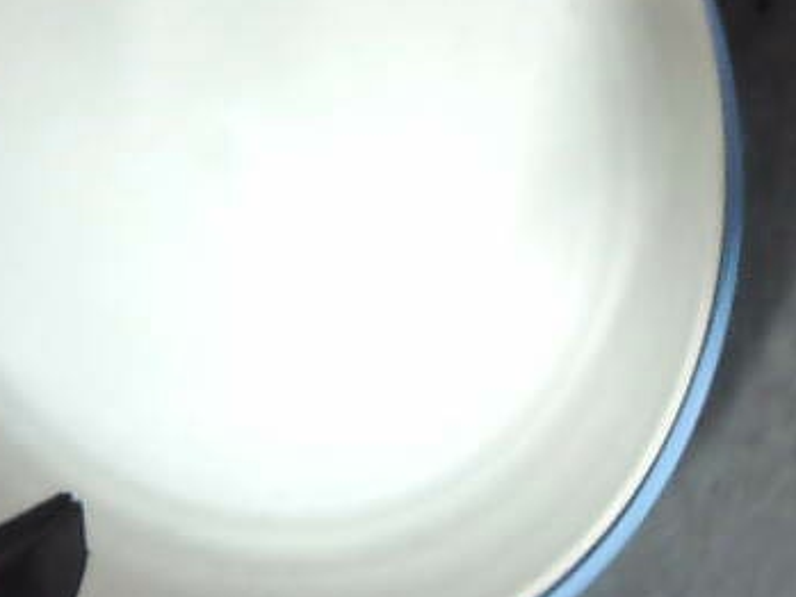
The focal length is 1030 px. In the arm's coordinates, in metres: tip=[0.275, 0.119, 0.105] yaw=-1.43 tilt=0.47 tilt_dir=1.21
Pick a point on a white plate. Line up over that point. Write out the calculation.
White plate: at (226, 156)
Where the gripper would land: (618, 391)
Offset right in the image ≈ -0.087 m
Offset up in the image ≈ 0.040 m
Image right, in the arm's axes = (cos(yaw), sin(yaw)) = (cos(-1.43), sin(-1.43)) = (0.140, -0.990)
Image up, in the arm's axes = (-sin(yaw), cos(yaw)) = (0.990, 0.140)
Move = offset right × image right + offset up × image up = -0.087 × (0.140, -0.990) + 0.040 × (0.990, 0.140) = (0.027, 0.092) m
Goal = tip + move = (0.275, 0.119) + (0.027, 0.092) = (0.302, 0.211) m
Distance to move = √(0.027² + 0.092²) = 0.096 m
Lined up before the move (within 0.02 m)? 0.096 ≥ 0.02, so no
